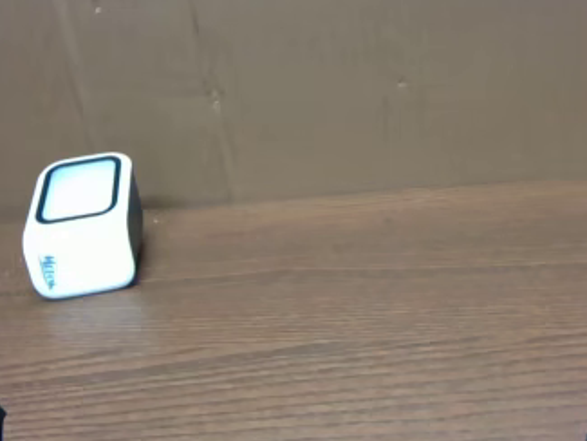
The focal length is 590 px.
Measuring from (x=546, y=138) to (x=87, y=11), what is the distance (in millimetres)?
477

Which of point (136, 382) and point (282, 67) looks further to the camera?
point (282, 67)

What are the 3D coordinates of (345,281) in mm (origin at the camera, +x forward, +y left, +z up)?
(480, -43, -49)

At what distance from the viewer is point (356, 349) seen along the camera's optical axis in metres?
0.399

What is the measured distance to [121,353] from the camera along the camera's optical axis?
43.3cm

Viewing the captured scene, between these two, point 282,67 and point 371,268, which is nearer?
point 371,268

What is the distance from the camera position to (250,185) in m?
0.650

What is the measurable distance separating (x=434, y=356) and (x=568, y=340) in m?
0.087

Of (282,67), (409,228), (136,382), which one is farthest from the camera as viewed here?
(282,67)

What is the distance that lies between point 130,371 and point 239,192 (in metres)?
0.283

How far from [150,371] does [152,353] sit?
19mm

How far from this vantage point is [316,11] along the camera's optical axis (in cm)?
55.7

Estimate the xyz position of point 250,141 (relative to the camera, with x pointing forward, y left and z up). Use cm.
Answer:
(62.7, 4.5, 8.4)

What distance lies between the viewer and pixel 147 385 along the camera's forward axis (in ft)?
1.304

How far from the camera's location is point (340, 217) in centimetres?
58.6

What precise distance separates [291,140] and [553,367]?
1.164 feet

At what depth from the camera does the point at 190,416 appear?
365mm

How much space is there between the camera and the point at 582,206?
536 millimetres

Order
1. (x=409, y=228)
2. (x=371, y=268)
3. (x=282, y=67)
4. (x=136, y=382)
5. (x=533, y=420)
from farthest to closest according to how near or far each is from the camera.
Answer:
(x=282, y=67), (x=409, y=228), (x=371, y=268), (x=136, y=382), (x=533, y=420)

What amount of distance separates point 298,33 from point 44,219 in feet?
0.956

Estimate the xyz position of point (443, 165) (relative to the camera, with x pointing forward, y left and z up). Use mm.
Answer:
(608, -157, 58)

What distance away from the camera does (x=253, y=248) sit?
551 mm
